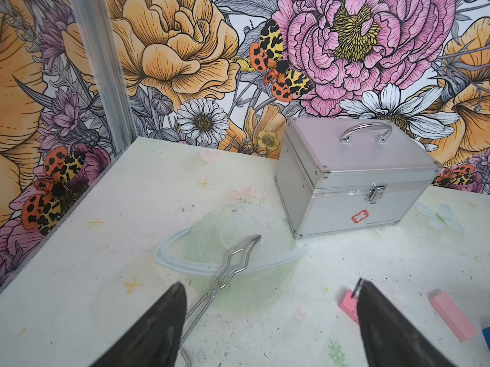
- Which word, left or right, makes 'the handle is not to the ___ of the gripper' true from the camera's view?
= left
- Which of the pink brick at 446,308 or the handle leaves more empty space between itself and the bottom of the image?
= the handle
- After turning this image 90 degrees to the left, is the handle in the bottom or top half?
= top
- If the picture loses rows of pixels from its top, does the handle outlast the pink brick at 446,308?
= no
